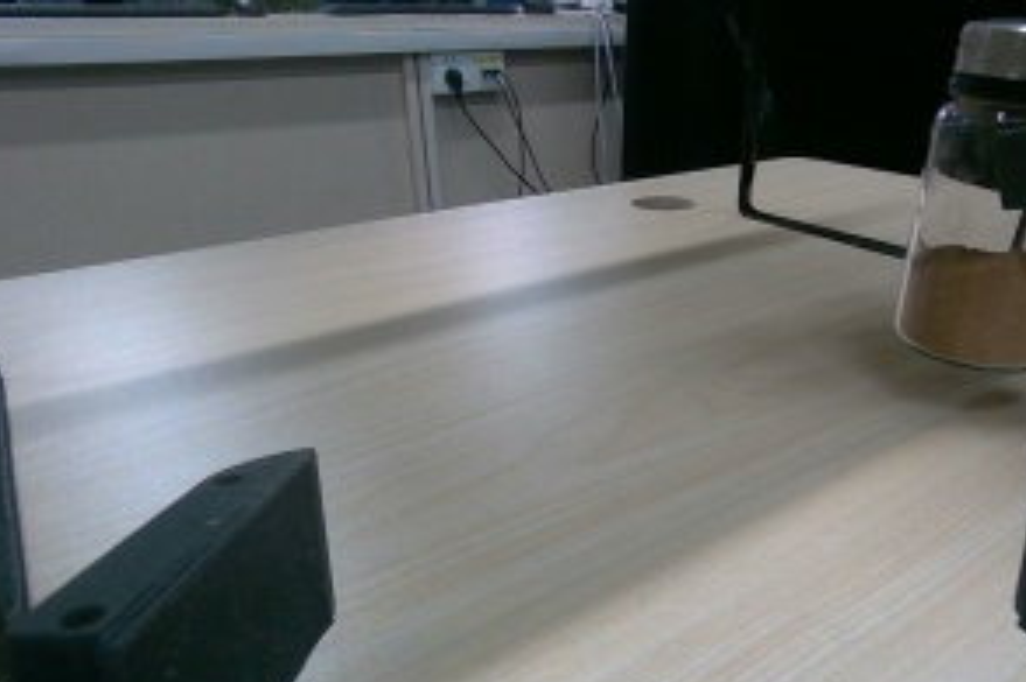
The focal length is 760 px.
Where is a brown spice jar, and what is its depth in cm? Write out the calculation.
Position in the image: (985, 302)
Edges: (990, 253), (990, 365)
Apparent span = 365 - 253 = 112 px
Physical span ≈ 3.8 cm
Depth = focal length * physical span / apparent span = 760 * 3.8 / 112 = 25.8 cm
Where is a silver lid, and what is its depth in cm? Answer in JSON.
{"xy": [1024, 50], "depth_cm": 21.7}
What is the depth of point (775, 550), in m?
0.212
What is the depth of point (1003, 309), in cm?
25.0
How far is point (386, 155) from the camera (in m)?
1.625
